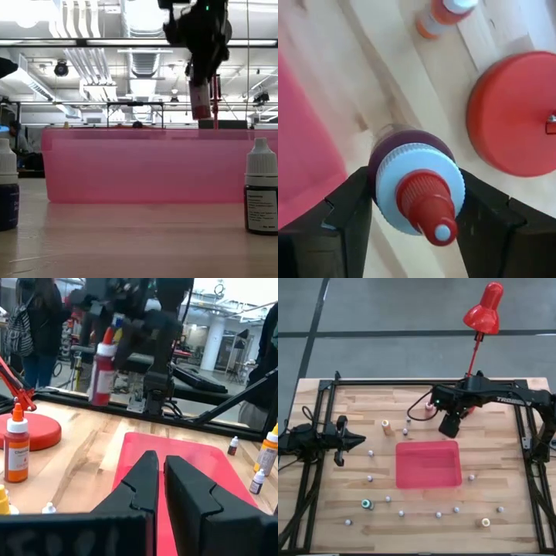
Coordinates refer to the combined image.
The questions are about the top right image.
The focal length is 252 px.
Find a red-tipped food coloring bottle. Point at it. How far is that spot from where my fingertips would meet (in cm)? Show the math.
Where the fingertips would meet: pixel (414, 181), depth ≈ 10.9 cm
Red-tipped food coloring bottle: pixel (417, 188), depth ≈ 7.2 cm
Forward = object depth − fingertip depth = 7.2 − 10.9 = -3.7 cm
Right of the fingertips ≈ -0.3 cm
Down from the fingertips ≈ -0.4 cm
Total distance = √(forward² + right² + down²) = √((-3.7)² + (-0.3)² + (-0.4)²) = 3.7 cm
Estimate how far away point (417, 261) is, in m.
0.33
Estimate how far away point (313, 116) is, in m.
0.28
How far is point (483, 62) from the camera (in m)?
0.29
